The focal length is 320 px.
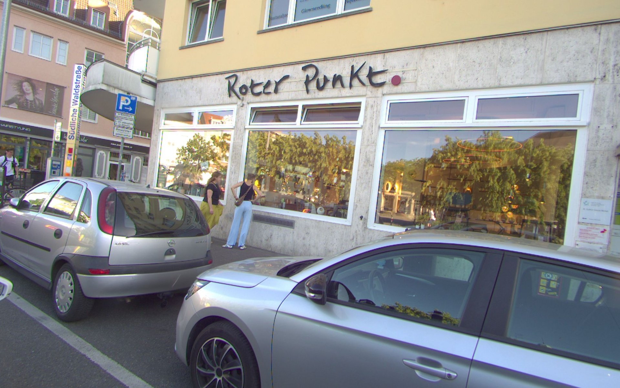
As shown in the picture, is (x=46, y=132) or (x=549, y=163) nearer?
(x=549, y=163)

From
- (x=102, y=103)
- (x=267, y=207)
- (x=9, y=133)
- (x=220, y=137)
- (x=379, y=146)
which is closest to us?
(x=379, y=146)

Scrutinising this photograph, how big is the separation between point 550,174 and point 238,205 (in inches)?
332

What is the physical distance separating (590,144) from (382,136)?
126 inches

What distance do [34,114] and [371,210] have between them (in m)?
25.7

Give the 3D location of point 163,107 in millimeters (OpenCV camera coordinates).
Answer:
(-4666, -2872, 10024)

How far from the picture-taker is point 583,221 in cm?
473

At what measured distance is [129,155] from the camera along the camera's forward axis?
2551 centimetres

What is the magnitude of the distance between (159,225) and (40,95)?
84.1ft

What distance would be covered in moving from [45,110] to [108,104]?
16063 millimetres

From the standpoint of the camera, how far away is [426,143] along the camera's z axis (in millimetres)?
11170

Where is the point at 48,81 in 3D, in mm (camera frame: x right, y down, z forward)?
(-18033, -7991, 21891)

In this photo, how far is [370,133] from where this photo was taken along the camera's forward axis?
6.47 meters

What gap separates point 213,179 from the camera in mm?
7784

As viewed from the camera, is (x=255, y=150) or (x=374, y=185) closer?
(x=374, y=185)

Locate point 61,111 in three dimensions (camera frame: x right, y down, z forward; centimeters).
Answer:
(-1761, -617, 2241)

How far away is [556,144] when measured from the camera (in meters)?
8.33

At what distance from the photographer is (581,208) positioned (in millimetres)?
4772

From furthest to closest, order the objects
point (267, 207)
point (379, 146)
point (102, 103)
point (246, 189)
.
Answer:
point (102, 103)
point (267, 207)
point (246, 189)
point (379, 146)

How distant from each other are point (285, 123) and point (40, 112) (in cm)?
2308

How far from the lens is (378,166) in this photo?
640 centimetres

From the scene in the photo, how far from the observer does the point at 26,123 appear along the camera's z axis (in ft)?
69.9

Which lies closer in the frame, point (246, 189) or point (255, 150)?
point (246, 189)
